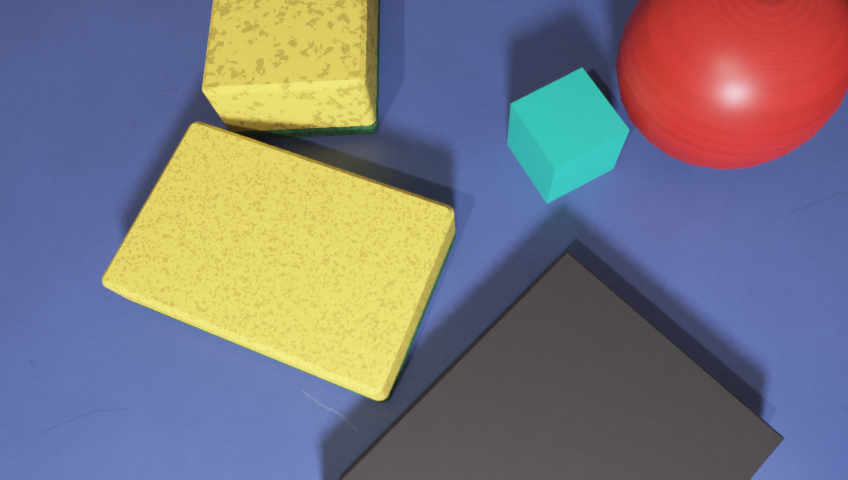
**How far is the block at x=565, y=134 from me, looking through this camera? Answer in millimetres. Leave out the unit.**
237

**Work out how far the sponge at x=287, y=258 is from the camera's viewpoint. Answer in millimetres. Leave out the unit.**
234

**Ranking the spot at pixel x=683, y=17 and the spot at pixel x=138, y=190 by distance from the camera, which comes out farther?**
spot at pixel x=138, y=190

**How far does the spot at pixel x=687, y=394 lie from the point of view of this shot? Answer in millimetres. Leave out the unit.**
213

